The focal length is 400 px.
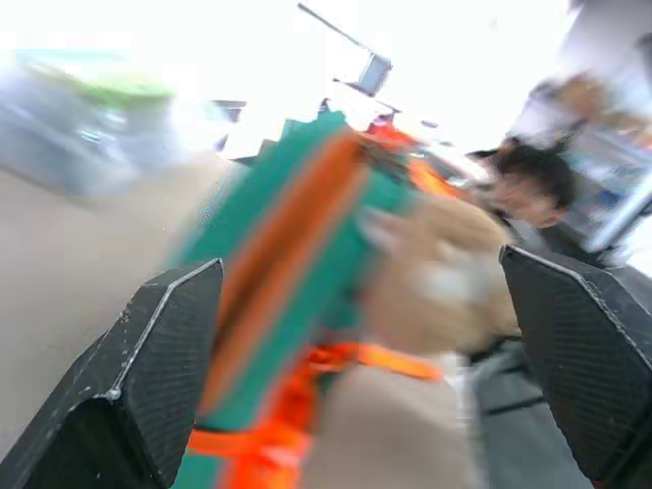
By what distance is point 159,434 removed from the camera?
0.065 metres

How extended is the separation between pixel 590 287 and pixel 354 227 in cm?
12.9

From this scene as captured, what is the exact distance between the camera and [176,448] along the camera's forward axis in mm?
71

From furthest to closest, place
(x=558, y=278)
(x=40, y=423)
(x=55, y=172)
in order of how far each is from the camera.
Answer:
(x=55, y=172), (x=558, y=278), (x=40, y=423)

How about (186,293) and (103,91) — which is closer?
(186,293)

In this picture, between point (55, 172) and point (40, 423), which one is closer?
point (40, 423)

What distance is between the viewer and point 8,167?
1.514 feet

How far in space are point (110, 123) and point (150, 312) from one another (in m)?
0.499

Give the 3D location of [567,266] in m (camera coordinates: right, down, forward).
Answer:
(0.047, 0.004, 0.078)

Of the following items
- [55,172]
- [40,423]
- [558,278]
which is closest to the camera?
[40,423]

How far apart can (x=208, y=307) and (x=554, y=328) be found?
0.239 ft

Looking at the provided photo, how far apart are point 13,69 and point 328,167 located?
44.6cm

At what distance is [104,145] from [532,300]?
50.6 cm

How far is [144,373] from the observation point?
0.061m

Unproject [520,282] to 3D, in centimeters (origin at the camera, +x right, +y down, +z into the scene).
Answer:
(4.5, 0.9, 9.3)

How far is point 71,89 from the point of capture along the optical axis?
44.1cm

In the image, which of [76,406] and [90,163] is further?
[90,163]

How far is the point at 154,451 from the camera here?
0.062 m

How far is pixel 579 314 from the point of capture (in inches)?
2.76

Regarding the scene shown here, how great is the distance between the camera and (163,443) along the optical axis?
0.066m

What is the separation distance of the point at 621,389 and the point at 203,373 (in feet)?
0.252

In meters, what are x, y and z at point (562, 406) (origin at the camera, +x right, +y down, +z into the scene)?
(0.044, 0.030, 0.074)

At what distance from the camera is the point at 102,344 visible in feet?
0.201
